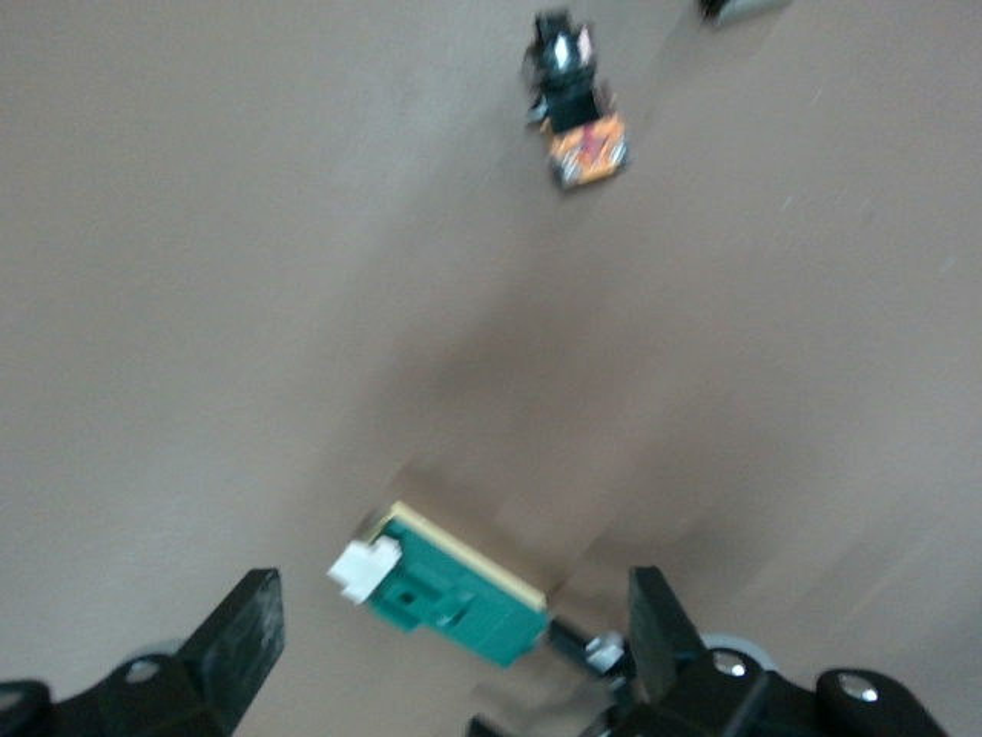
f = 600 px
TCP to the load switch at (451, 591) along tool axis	0.177 metres
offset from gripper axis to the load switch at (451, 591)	Left by 0.013 metres and down by 0.092 metres
